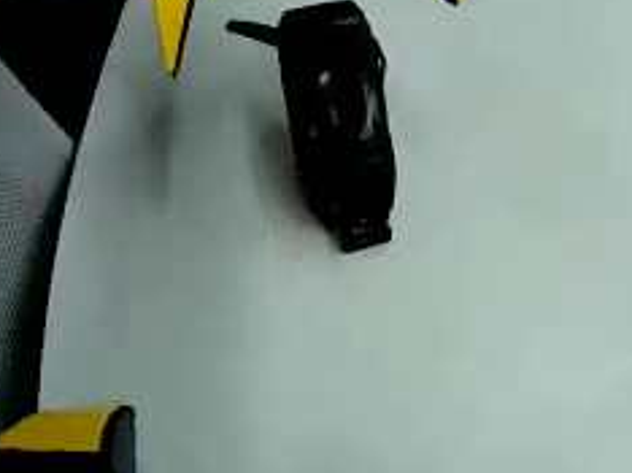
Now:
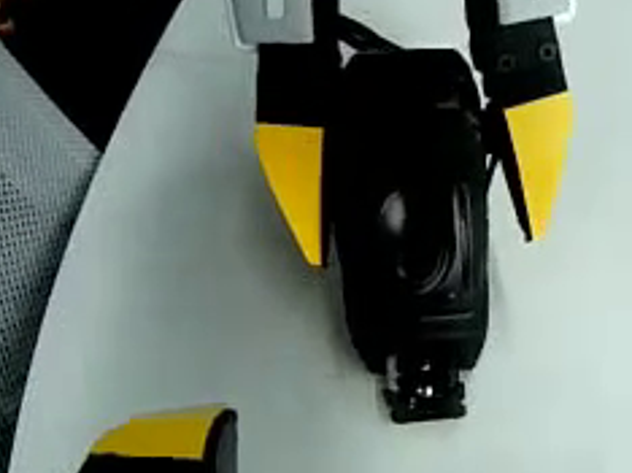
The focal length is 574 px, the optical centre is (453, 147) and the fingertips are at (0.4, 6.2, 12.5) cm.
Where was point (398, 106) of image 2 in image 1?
[317, 28]
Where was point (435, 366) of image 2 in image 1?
[367, 200]
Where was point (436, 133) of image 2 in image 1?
[346, 40]
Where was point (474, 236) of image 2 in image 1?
[378, 112]
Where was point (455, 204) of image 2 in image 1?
[363, 84]
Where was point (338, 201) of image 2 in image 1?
[285, 93]
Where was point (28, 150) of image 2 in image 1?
[24, 129]
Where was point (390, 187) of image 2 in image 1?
[321, 70]
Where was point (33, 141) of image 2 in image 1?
[26, 123]
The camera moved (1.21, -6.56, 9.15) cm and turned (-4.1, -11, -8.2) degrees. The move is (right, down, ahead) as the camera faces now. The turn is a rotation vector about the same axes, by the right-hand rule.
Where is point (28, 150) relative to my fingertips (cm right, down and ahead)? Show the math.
Same point in image 1: (24, 129)
Lens distortion: too large to triangulate
Depth by eye: about 23.1 cm
Right of the camera: about -21.4 cm
Down from the camera: about 0.1 cm
Offset = (right, down, depth) - fingertips = (-21.4, 0.1, 23.1) - (0.4, 6.2, 12.5) = (-21.8, -6.1, 10.6) cm
Would closing now pinch that exact spot? no
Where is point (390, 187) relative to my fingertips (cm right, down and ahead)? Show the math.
Same point in image 1: (321, 70)
Lens distortion: small
With the camera's turn undone = (321, 70) rotated by (4.1, 11, 8.2) degrees = (447, 20)
Disparity in y = 20 - 187 = -167 px
Pixels from centre = 20 - 147 = -127 px
Depth = (focal length * move down - pixels from centre * move ahead) / disparity = (574 * (-6.56) - (-127) * 9.15) / (-167) = (-3765.44 - (-1162.05)) / (-167) = -2603.39 / (-167) = 15.6 cm
Right of the camera = (x - centre x) * depth / focal length = (390 - 453) * 15.6 / 574 = -1.7 cm
Down from the camera = (y - centre y) * depth / focal length = (187 - 147) * 15.6 / 574 = 1.1 cm
Offset = (right, down, depth) - fingertips = (-1.7, 1.1, 15.6) - (0.4, 6.2, 12.5) = (-2.1, -5.1, 3.1) cm
Would closing now pinch that exact spot? no
